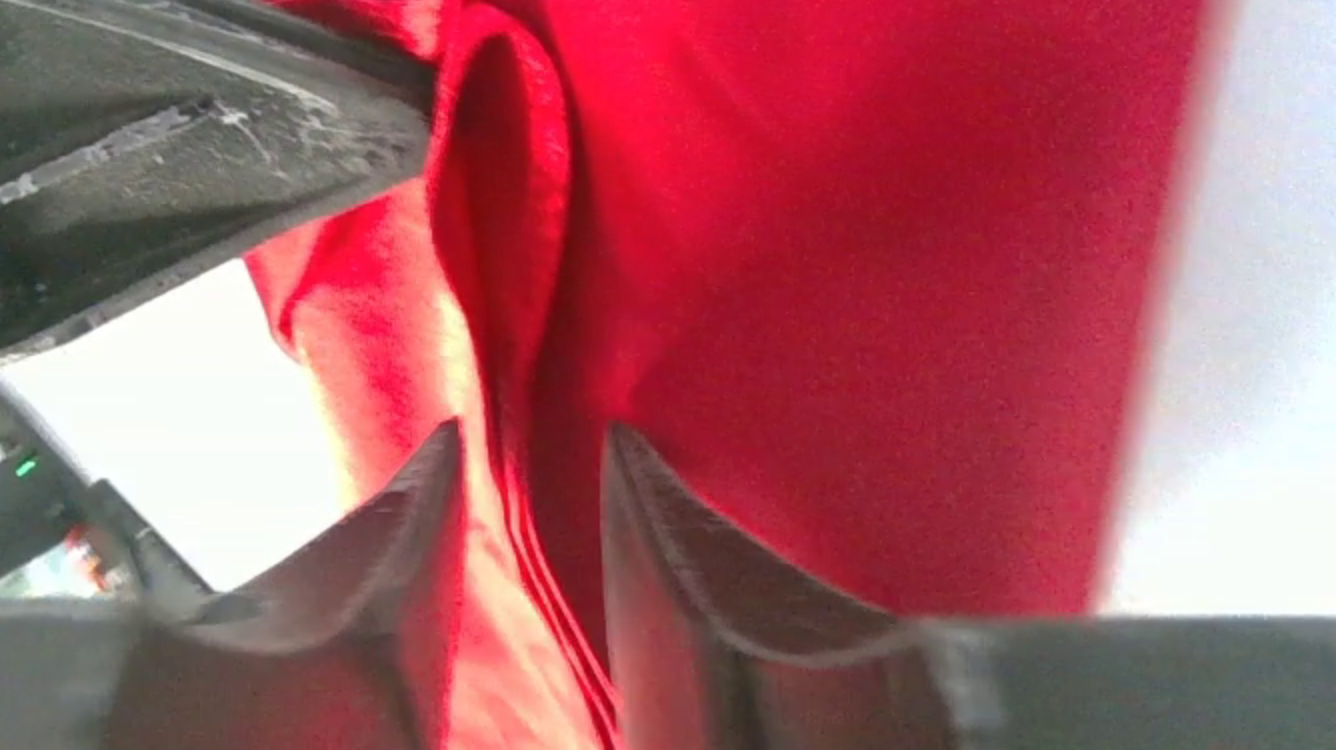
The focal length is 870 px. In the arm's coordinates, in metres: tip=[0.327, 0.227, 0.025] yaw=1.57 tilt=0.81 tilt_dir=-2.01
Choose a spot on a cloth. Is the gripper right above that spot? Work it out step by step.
Cloth: at (769, 235)
Where the gripper would land: (534, 438)
Error right in the image ~ 0.032 m
Error up in the image ~ 0.046 m
Image right, in the arm's axes = (cos(yaw), sin(yaw)) = (cos(1.57), sin(1.57)) = (0.001, 1.000)
Image up, in the arm's axes = (-sin(yaw), cos(yaw)) = (-1.000, 0.001)
Move = error right * image right + error up * image up = 0.032 * (0.001, 1.000) + 0.046 * (-1.000, 0.001) = (-0.046, 0.032) m
Goal = tip + move = (0.327, 0.227) + (-0.046, 0.032) = (0.281, 0.259) m
Length of the move = sqrt((-0.046)**2 + 0.032**2) = 0.056 m
Lined up (within 0.02 m)? 0.056 >= 0.02, so no
